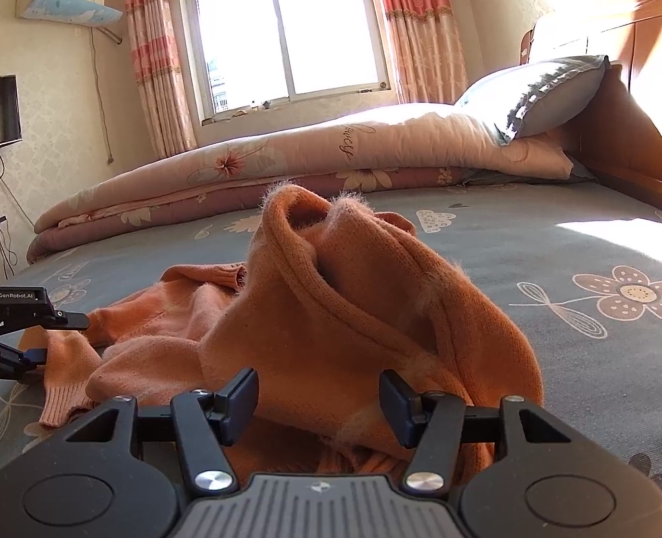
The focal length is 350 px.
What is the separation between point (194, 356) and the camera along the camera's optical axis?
20.6cm

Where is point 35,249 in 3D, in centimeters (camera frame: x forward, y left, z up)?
(113.9, 125.1, 11.1)

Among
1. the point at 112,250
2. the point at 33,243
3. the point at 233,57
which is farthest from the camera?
the point at 233,57

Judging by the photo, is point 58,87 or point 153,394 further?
point 58,87

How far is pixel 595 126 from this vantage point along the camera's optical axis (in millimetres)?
716

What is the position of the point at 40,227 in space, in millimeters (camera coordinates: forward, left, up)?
(1159, 1243, 208)

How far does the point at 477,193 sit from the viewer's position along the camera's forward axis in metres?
0.754

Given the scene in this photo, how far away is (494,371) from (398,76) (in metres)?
2.316

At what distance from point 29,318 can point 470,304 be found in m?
0.330

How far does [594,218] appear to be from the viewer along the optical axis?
0.513 m

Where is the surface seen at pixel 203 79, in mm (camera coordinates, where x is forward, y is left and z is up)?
(2400, 972, 1499)

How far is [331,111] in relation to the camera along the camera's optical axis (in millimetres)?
2333

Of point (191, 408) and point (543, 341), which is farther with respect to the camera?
point (543, 341)

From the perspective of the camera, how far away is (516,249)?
0.441m

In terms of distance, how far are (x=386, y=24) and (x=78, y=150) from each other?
87.38 inches

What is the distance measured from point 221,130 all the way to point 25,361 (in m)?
2.524

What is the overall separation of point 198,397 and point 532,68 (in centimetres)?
106.6

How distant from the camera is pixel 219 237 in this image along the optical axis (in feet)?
2.405

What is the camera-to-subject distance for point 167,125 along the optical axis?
2.337 m

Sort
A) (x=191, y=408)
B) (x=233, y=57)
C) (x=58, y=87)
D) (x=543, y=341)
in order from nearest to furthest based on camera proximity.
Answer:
(x=191, y=408) < (x=543, y=341) < (x=58, y=87) < (x=233, y=57)

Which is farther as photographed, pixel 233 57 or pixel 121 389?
pixel 233 57

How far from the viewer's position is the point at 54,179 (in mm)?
1733
